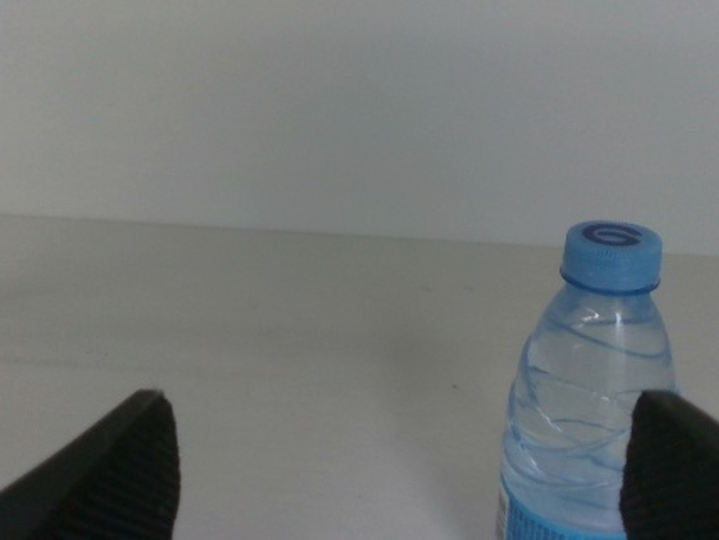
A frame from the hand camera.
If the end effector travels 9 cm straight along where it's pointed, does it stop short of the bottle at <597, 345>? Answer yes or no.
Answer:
Yes
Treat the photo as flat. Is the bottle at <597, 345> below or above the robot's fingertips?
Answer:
Above
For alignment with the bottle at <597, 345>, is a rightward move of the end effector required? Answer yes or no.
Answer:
Yes
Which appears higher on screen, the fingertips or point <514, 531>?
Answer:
The fingertips
